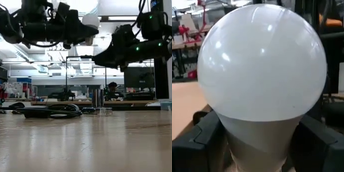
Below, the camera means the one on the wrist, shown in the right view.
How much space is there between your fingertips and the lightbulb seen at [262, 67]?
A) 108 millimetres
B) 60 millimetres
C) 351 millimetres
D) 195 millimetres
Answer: B) 60 millimetres
